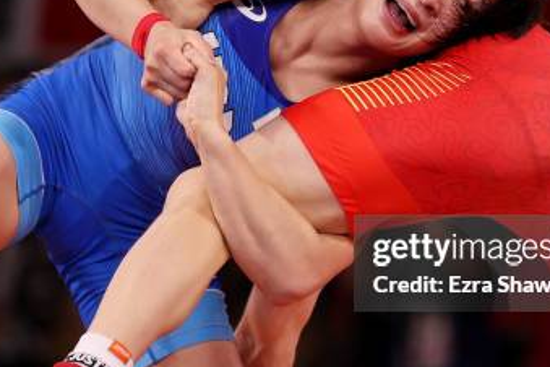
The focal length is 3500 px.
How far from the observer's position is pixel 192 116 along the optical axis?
6.25 metres

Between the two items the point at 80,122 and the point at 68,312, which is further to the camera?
the point at 68,312

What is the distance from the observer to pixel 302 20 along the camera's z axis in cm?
700

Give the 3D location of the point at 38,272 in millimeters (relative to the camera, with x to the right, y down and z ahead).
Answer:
(-913, 341, 13501)

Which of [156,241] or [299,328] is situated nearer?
[156,241]

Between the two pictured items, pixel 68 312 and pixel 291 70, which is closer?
pixel 291 70

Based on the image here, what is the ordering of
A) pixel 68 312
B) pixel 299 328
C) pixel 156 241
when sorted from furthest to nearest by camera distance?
pixel 68 312, pixel 299 328, pixel 156 241

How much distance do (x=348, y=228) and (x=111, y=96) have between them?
36.3 inches

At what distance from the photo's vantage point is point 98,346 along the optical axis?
5986 millimetres

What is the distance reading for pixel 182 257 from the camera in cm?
609

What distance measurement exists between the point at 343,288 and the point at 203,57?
7026mm

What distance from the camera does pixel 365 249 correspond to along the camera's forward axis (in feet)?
21.7

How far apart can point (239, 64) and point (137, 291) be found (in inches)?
40.9

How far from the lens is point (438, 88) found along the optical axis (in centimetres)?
648

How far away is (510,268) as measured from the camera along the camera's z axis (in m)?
6.95

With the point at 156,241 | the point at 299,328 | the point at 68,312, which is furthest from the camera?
the point at 68,312

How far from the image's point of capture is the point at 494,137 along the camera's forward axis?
6.40 m

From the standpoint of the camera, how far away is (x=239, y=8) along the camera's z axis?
6958 mm

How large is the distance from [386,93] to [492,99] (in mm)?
194

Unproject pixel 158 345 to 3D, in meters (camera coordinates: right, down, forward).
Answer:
(-0.23, 0.32, 7.00)

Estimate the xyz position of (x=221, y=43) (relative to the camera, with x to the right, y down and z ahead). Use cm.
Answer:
(-11, -28, 693)

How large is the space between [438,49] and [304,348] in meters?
5.95

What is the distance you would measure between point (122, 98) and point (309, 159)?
0.89 meters
